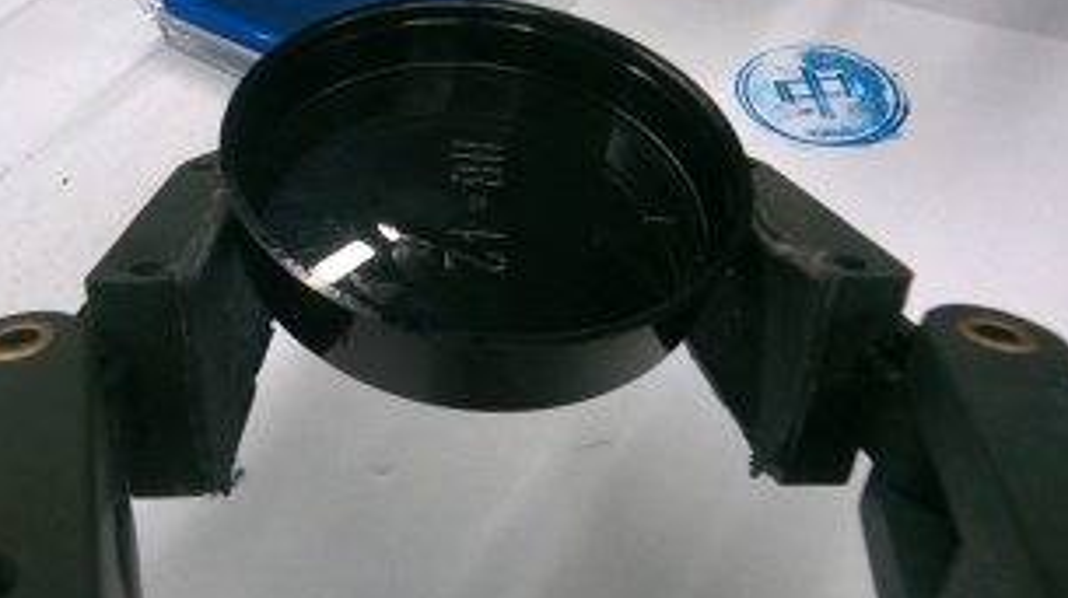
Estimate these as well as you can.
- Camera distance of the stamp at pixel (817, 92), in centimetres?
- 19.8 centimetres from the camera.
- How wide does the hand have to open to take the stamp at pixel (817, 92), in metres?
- Around 0.040 metres, I'd say.
